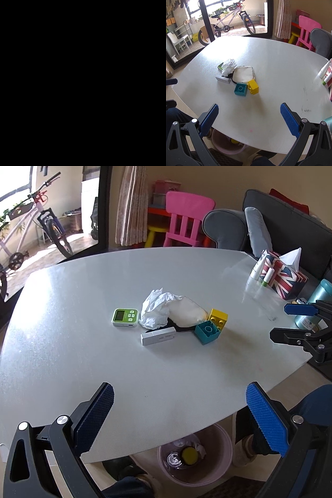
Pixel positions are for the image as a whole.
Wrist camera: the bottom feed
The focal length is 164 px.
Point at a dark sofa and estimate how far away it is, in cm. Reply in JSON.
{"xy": [293, 226], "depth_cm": 74.6}
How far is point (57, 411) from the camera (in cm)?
16.6
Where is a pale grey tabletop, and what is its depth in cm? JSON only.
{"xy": [98, 362], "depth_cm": 22.7}
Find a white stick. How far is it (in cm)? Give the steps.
Pixel: (158, 337)
Edge pixels: (140, 340), (176, 331)
Span in pixels = √((176 − 140)² + (340 − 331)²) = 37 px
Real span ≈ 5.8 cm
Depth = focal length × real span ÷ span in pixels = 164 × 5.8 ÷ 37 = 25.7 cm
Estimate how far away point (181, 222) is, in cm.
103.1
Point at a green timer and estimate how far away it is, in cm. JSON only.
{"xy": [125, 317], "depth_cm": 27.8}
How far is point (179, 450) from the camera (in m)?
0.506
